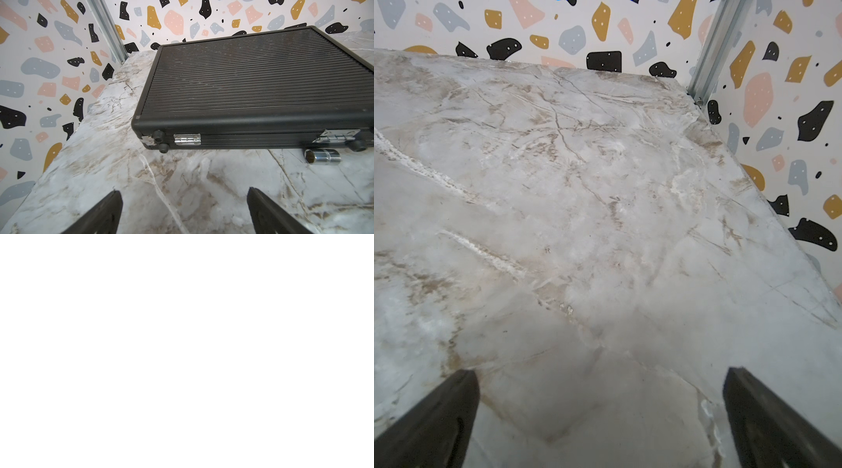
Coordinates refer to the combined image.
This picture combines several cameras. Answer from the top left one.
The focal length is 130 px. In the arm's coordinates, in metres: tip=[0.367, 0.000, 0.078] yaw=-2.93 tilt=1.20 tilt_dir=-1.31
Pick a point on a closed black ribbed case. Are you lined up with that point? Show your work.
Closed black ribbed case: at (242, 85)
Where the gripper would land if lowered vertically: (193, 214)
Error right in the picture ≈ 0.076 m
Error up in the picture ≈ 0.122 m
Picture right, in the arm's axes = (cos(yaw), sin(yaw)) = (cos(-2.93), sin(-2.93)) = (-0.978, -0.210)
Picture up, in the arm's axes = (-sin(yaw), cos(yaw)) = (0.210, -0.978)
Move = error right × picture right + error up × picture up = 0.076 × (-0.978, -0.210) + 0.122 × (0.210, -0.978) = (-0.049, -0.135) m
New position = tip + move = (0.367, 0.000) + (-0.049, -0.135) = (0.318, -0.135) m
Distance to move = √((-0.049)² + (-0.135)²) = 0.144 m
Lined up (within 0.02 m)? 0.144 ≥ 0.02, so no
